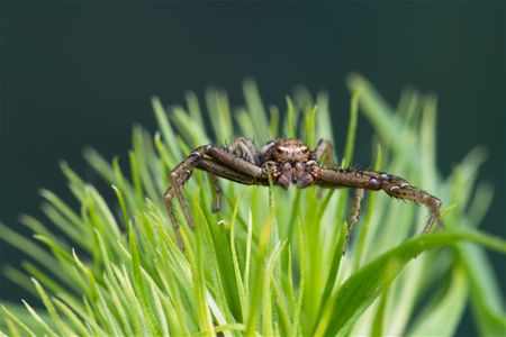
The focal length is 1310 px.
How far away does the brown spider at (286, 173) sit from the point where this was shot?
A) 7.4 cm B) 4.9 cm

A

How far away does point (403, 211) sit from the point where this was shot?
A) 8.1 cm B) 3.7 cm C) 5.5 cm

A

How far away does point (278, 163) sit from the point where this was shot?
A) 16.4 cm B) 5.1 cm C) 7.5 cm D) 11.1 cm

C

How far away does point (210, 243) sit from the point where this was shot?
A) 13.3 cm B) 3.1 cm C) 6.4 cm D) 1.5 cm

C

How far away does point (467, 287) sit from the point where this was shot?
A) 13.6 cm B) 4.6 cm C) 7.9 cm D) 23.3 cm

C

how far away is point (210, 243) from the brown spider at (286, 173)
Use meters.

0.012 m

